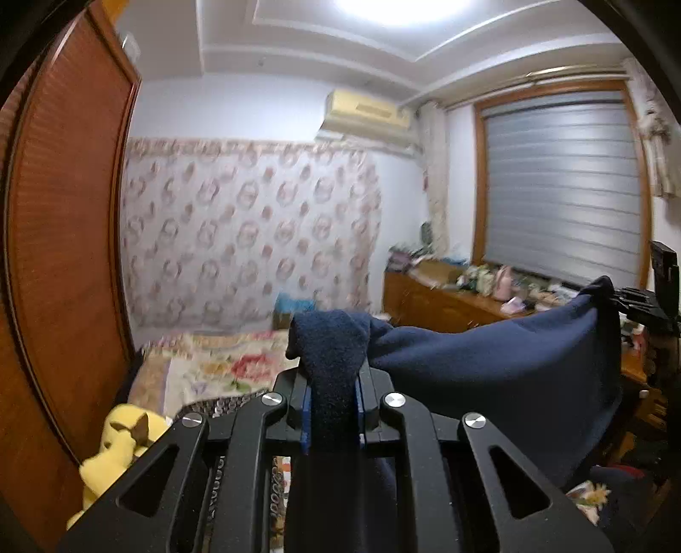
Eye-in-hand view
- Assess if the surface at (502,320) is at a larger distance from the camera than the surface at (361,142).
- No
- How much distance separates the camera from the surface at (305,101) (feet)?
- 6 ft
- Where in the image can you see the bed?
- (221,361)
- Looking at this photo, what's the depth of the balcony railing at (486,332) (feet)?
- This image doesn't seem to have a balcony railing in it.
